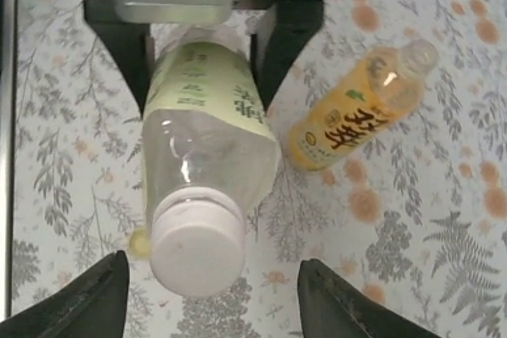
1. Is it correct to say that the white cap at 197,254 sits farther from the camera than the amber bottle at 358,115?
no
2. If a gradient fades the image to black at its top edge, which of the tea bottle at 203,139 or the white cap at 197,254 would be dimmed more?
the tea bottle
3. To find the amber bottle at 358,115 in the image after spotting the white cap at 197,254, should I look right or left?
right
4. Reading the photo as a north-up map, which of the amber bottle at 358,115 or the white cap at 197,254 would you reach first when walking in from its southern edge?
the white cap
5. Pushing the white cap at 197,254 in a straight line until it touches the amber bottle at 358,115: which way does the white cap at 197,254 travel in the camera's view, left or right?
right
6. A list sorted from nearest to farthest from the camera puts the tea bottle at 203,139 before the amber bottle at 358,115. Is that order correct or wrong?
correct
